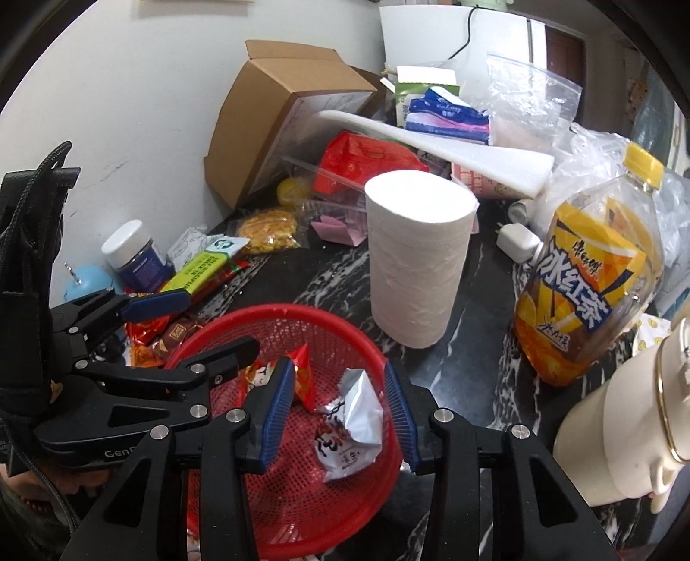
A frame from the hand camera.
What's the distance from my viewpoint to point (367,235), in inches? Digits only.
13.1

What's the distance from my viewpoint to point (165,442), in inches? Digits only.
2.3

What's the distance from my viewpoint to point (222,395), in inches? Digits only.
8.0

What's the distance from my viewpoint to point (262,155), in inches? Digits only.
12.0

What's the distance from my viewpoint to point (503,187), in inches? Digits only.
12.2

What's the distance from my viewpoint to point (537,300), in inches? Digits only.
6.6

